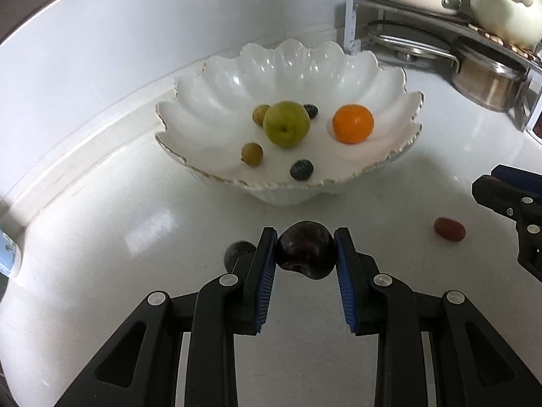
Sweeping upward from the bottom border of the picture, would the dark plum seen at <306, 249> be reached after the green fruit seen at <287, 119>?
=> no
Turn the image a quarter turn counterclockwise. Which of the dark plum or the round orange fruit seen at <353, 121> would then be further left?
=> the round orange fruit
Would the dark plum lead if the dark plum and the round orange fruit seen at <353, 121> got reeled in toward the camera together?
=> yes
